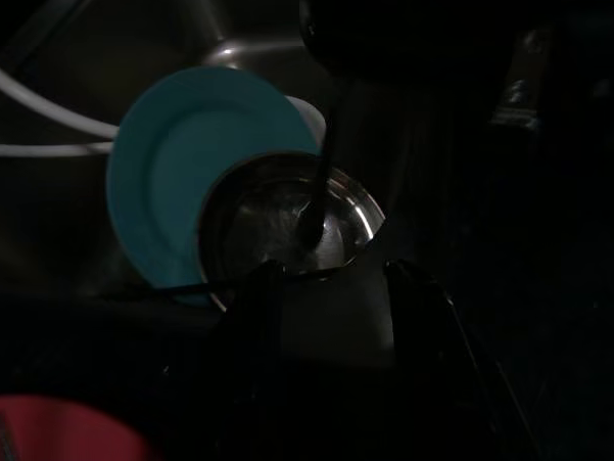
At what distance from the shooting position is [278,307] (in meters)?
0.10

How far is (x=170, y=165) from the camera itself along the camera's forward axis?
0.32 metres

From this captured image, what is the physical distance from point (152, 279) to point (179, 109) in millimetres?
133

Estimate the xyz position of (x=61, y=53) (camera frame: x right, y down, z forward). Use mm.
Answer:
(-214, -155, 354)

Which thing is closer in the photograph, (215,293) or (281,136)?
(215,293)

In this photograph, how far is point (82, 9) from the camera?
368 mm

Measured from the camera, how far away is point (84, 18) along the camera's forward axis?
370 millimetres

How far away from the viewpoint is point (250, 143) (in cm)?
35.3

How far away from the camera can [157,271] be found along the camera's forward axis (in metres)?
0.28

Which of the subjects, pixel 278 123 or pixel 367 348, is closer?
pixel 367 348

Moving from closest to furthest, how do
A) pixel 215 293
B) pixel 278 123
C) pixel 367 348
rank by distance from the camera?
pixel 367 348, pixel 215 293, pixel 278 123

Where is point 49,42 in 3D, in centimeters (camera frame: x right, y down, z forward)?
(-21.9, -16.0, 34.4)

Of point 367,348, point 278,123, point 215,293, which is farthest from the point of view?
point 278,123

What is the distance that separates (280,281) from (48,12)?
391mm

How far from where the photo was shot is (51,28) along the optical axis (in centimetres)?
34.6

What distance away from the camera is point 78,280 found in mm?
344

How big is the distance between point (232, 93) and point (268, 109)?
1.35 inches

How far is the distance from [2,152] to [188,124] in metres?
0.13

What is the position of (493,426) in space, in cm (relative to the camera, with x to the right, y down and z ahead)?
(2.9, 3.1, 6.5)

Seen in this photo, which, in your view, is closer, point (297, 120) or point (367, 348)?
point (367, 348)

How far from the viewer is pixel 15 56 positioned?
0.33 metres

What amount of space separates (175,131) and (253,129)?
6.8 centimetres

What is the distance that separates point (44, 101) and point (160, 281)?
13.4 centimetres
